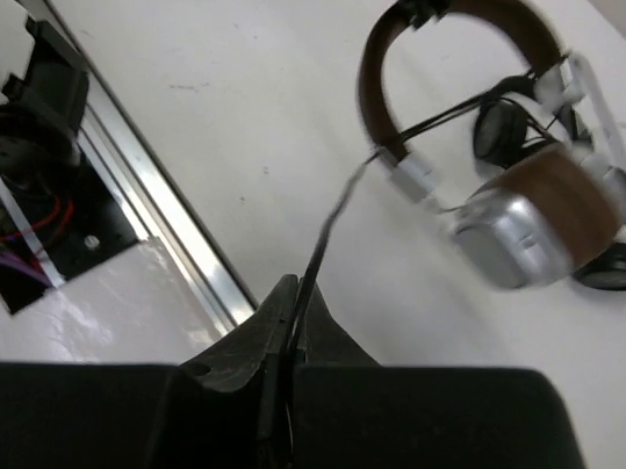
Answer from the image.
Measure the silver-and-brown earcup at (538,225) to the point at (195,260), straight line.
approximately 0.287 metres
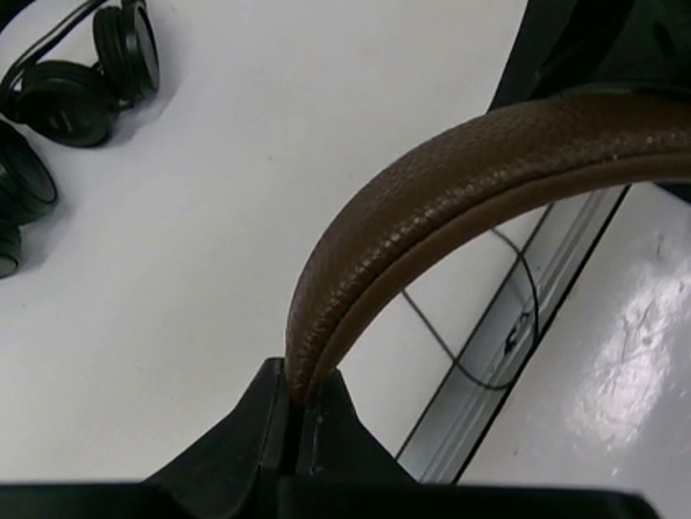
Measure the brown headband at (527,168) to the point at (463,217), straight line.
approximately 0.012 metres
